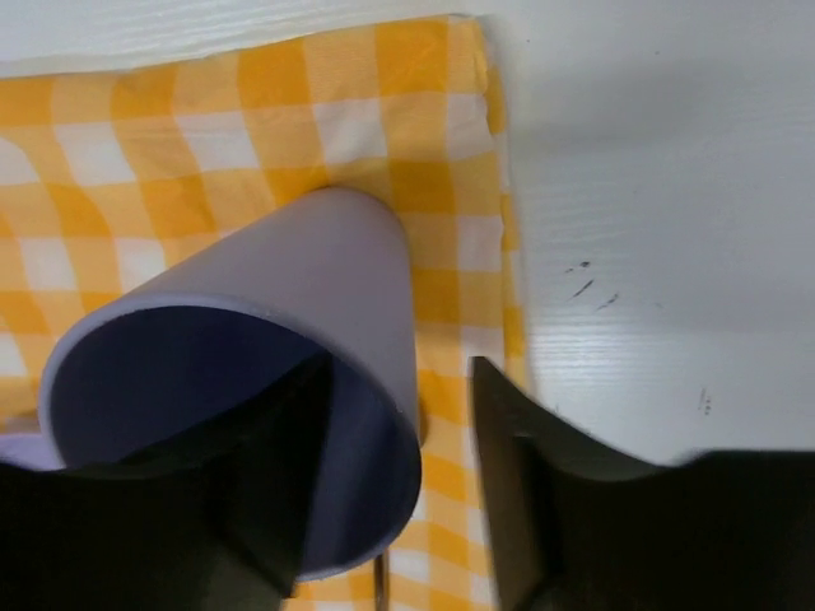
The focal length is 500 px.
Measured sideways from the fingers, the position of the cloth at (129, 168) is 4.4 inches to the left.
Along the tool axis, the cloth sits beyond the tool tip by 3.5 inches.
